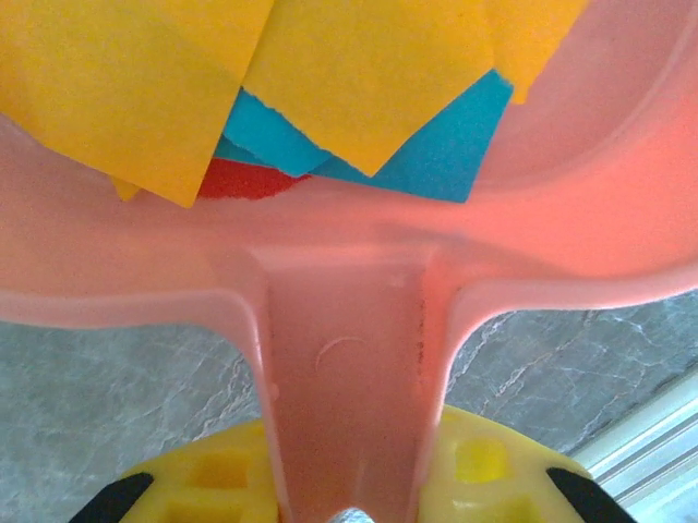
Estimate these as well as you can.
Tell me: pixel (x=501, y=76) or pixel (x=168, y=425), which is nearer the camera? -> Pixel (x=501, y=76).
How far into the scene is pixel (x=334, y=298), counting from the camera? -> Approx. 2.4 inches.
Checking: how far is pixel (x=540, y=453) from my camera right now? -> Approx. 2.6 inches.
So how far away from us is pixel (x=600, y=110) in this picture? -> Approx. 2.9 inches.
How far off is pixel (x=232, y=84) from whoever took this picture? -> Approx. 2.4 inches.
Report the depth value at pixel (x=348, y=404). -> Approx. 2.6 inches.
